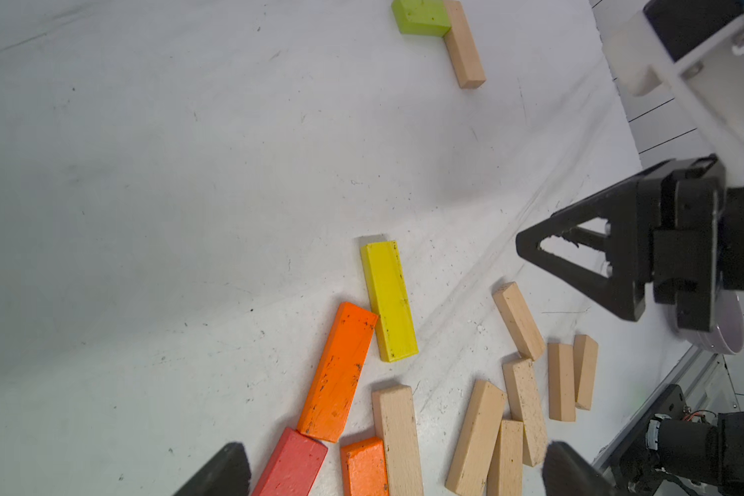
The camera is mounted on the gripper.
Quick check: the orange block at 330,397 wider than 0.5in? yes
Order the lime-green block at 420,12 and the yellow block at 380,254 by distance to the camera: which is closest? yellow block
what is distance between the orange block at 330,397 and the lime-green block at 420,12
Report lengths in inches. 13.8
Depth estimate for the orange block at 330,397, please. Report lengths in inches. 9.1
